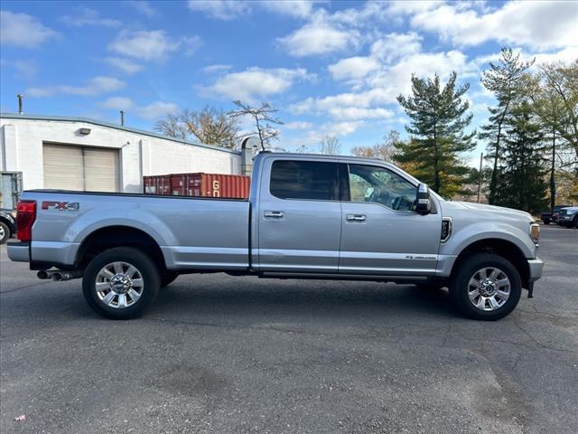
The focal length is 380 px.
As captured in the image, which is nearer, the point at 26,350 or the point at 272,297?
the point at 26,350

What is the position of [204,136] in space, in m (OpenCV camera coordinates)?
(-11.19, -10.59, 50.44)

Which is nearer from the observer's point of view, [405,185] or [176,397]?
[176,397]

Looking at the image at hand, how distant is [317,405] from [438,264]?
2.64 meters

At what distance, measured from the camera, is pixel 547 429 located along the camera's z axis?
267 centimetres

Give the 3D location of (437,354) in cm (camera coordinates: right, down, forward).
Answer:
(149, 138, 383)

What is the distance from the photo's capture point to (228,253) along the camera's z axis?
473 cm

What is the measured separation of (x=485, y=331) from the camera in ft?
14.7

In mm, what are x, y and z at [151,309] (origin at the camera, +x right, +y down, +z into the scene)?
(-1868, 1255, 5160)

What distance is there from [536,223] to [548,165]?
36.7m

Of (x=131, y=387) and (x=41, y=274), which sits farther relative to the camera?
(x=41, y=274)

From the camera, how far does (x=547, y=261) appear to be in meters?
9.62

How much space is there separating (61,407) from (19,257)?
8.11 feet

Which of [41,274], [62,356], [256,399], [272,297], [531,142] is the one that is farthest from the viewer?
[531,142]

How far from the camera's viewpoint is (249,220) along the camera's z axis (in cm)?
467

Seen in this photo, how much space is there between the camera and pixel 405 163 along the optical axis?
38.1 m

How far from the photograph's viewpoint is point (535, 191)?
1332 inches

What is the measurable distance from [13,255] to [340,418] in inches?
166

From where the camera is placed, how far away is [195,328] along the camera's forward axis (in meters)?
4.47

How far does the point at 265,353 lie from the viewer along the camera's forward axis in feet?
12.5

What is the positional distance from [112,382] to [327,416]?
184 centimetres

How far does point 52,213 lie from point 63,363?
1.84 metres

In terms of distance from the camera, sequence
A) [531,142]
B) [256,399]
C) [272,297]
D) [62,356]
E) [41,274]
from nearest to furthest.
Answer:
[256,399] < [62,356] < [41,274] < [272,297] < [531,142]
